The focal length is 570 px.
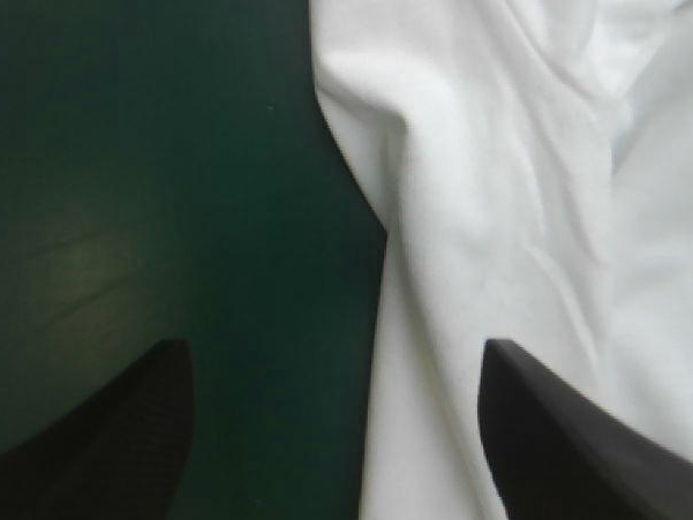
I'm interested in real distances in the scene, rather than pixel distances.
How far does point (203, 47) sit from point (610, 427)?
0.151 meters

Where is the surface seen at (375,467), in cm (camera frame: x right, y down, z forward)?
(1.0, 7.0, 19.7)

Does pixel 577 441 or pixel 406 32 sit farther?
pixel 406 32

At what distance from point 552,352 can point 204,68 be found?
0.145m

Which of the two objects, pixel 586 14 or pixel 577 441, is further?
pixel 586 14

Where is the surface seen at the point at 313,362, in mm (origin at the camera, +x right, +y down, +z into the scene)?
(-11, 34, 193)

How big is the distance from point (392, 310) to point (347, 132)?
60mm

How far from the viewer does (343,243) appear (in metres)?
0.186

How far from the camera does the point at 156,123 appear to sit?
178 millimetres

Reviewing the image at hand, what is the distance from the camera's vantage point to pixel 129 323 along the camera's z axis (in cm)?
19.0

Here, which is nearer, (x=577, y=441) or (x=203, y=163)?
(x=577, y=441)

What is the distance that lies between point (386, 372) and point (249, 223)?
67mm

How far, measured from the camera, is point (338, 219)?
18.4cm

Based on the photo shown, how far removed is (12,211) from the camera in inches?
7.17

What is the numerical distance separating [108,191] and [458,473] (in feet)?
0.489

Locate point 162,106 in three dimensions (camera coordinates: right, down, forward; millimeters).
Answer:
(-58, -48, 177)

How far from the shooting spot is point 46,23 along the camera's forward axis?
172 mm

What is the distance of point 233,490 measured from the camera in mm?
201

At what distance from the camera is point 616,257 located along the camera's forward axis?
0.186m

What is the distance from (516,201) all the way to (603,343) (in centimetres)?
5.6

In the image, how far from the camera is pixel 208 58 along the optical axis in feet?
0.574
